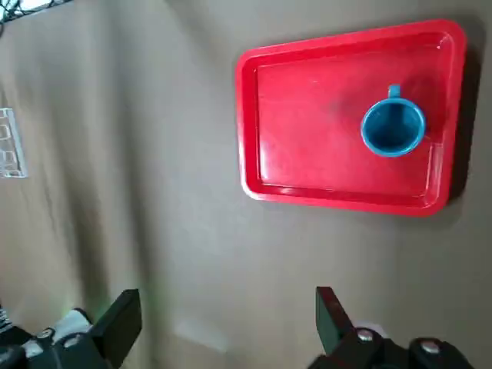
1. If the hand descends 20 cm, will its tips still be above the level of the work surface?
yes
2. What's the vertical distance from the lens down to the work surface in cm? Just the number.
50.8
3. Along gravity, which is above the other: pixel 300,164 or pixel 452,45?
pixel 452,45
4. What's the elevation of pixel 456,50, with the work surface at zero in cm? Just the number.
3.3
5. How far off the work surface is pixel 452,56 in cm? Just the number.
3.1
